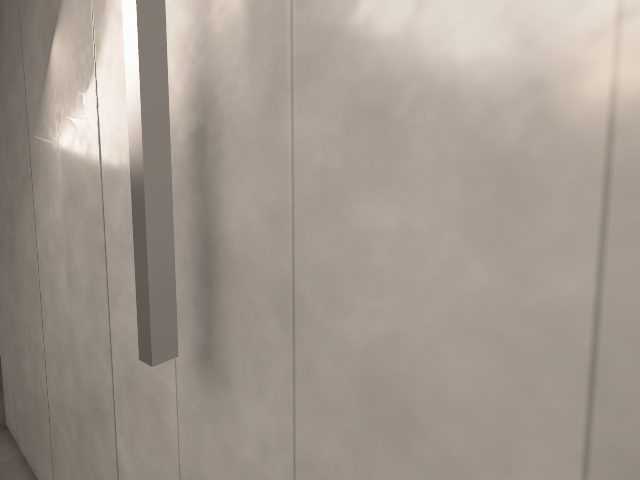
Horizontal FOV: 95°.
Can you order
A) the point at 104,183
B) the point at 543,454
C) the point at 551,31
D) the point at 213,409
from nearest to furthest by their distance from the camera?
the point at 551,31 → the point at 543,454 → the point at 213,409 → the point at 104,183

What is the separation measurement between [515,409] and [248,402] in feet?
1.199

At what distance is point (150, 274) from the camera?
38.0cm

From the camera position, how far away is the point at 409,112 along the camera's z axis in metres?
0.296

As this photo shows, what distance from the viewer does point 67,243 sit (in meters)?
0.886

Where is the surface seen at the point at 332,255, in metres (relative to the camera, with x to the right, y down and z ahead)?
(0.015, 0.019, 0.358)

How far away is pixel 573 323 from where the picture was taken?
0.769 feet

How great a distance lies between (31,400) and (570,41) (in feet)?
6.425

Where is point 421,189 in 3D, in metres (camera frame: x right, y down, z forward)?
(0.101, -0.050, 0.294)

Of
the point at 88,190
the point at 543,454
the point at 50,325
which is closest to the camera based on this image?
the point at 543,454

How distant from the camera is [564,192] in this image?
232mm

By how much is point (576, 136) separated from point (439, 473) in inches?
13.22

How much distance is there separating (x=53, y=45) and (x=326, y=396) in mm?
1182

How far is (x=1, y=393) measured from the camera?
5.269 feet

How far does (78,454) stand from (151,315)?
0.998 metres

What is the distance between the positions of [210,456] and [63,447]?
940 mm

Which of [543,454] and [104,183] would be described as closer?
[543,454]

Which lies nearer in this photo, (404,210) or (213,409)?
(404,210)

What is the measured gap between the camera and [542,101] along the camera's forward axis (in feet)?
0.776

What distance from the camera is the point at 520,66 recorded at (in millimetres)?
243

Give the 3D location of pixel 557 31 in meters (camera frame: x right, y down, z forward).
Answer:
(0.184, -0.162, 0.229)

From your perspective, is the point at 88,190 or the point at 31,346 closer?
the point at 88,190

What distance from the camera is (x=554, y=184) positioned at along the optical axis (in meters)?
0.235
